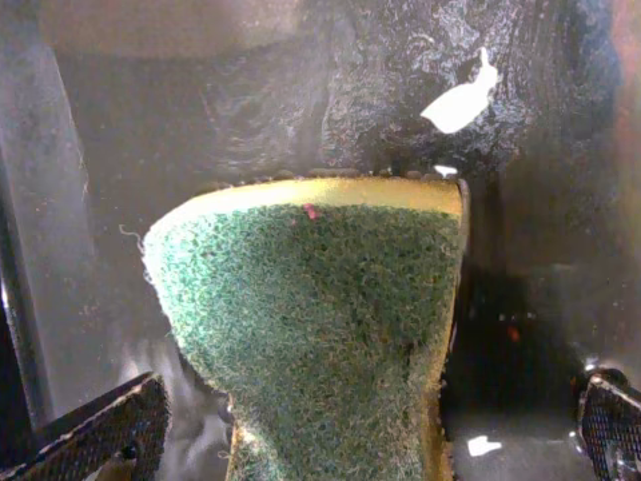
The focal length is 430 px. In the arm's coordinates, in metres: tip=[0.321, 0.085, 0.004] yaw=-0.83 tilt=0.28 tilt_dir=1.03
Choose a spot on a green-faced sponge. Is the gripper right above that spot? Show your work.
Green-faced sponge: pixel (318, 307)
Where the gripper would land: (374, 393)
Gap right in the image ≈ -0.013 m
Gap up in the image ≈ 0.020 m
Image right, in the arm's axes = (cos(yaw), sin(yaw)) = (cos(-0.83), sin(-0.83)) = (0.675, -0.738)
Image up, in the arm's axes = (-sin(yaw), cos(yaw)) = (0.738, 0.675)
Move = gap right × image right + gap up × image up = -0.013 × (0.675, -0.738) + 0.020 × (0.738, 0.675) = (0.006, 0.023) m
Target = tip + move = (0.321, 0.085) + (0.006, 0.023) = (0.327, 0.108) m
Length of the move = √(0.006² + 0.023²) = 0.024 m
Lined up (within 0.02 m)? 0.024 ≥ 0.02, so no
